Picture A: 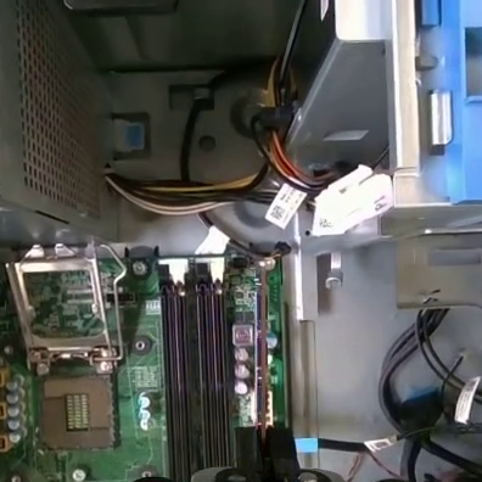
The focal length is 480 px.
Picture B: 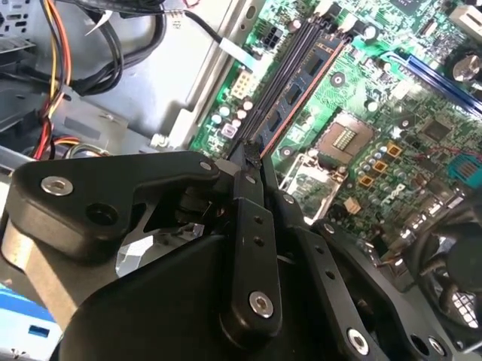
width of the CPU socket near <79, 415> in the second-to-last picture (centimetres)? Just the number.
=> 4.0
